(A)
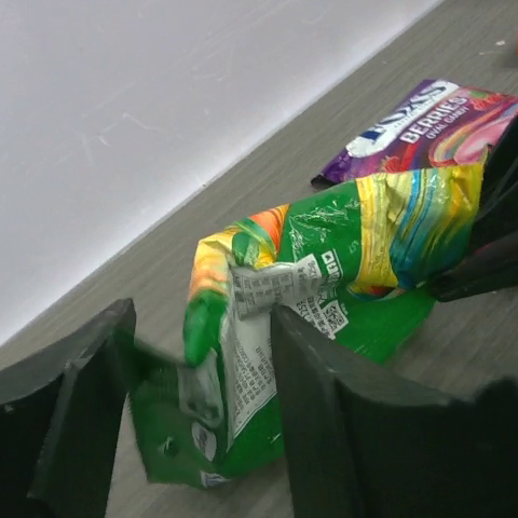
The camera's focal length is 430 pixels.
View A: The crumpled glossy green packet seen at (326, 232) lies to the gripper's right.
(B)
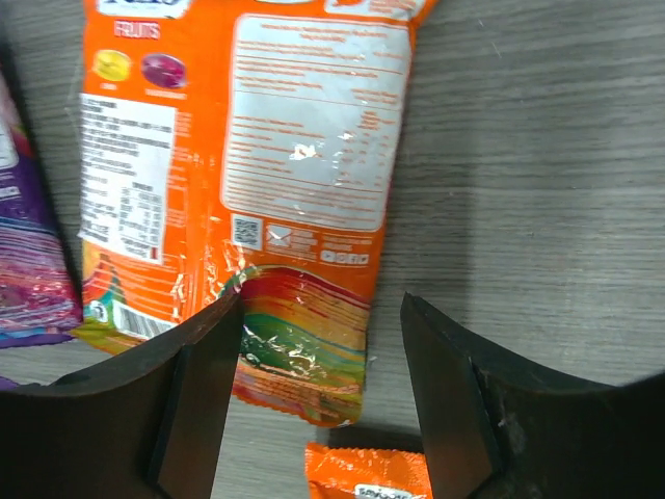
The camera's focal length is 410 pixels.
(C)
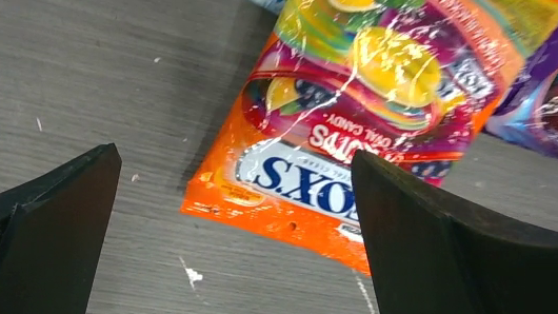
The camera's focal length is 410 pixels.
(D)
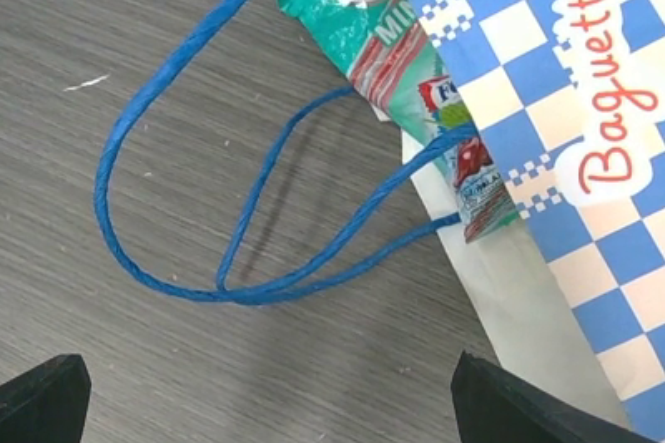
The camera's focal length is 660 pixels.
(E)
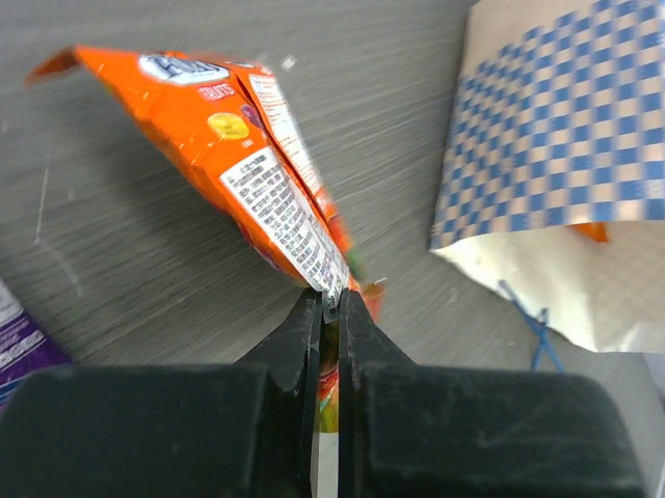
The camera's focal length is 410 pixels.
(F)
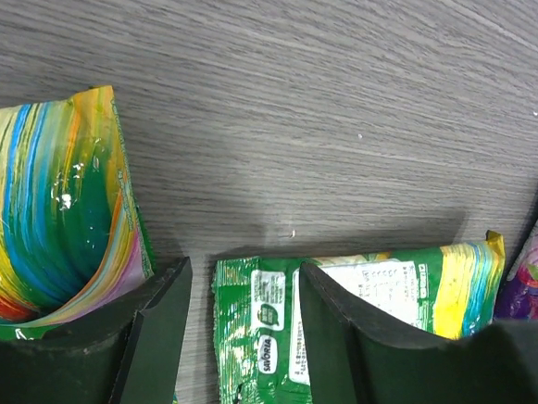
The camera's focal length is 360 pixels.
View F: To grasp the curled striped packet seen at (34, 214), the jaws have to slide left.
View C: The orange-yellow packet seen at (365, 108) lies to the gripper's right.
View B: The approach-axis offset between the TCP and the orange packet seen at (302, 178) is 23 millimetres.
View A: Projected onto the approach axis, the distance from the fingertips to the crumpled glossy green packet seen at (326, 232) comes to 19 millimetres.
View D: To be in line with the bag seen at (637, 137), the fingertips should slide 86 millimetres right.
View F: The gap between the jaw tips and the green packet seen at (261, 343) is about 36 millimetres.
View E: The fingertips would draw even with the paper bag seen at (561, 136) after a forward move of 131 millimetres.
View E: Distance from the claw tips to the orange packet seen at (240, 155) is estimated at 58 millimetres.
